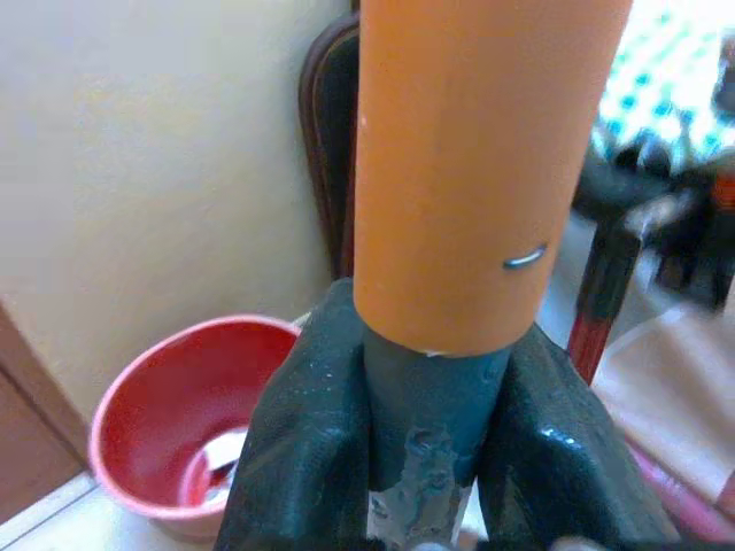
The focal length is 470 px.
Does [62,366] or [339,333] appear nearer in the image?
[339,333]

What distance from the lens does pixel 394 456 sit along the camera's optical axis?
2.70 inches

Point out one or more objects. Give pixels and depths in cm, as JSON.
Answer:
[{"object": "broom handle", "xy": [482, 172], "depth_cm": 5.3}]

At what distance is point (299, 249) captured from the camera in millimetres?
875

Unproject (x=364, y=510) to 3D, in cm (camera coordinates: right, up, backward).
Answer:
(-0.1, -3.5, -6.9)

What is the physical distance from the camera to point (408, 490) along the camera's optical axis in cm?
7.2

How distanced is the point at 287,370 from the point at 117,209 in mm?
613

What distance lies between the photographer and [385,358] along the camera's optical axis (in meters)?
0.061

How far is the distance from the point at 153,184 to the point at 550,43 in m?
0.639

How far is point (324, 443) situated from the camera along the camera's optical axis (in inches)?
2.29

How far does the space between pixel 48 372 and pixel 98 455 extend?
20.2cm

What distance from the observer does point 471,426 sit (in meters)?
0.065

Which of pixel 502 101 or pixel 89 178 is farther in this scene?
pixel 89 178

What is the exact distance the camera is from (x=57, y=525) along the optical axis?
703 millimetres

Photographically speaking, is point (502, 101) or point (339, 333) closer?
point (502, 101)

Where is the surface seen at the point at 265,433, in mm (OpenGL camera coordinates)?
(-14, -21, -61)

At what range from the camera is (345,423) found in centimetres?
6.0
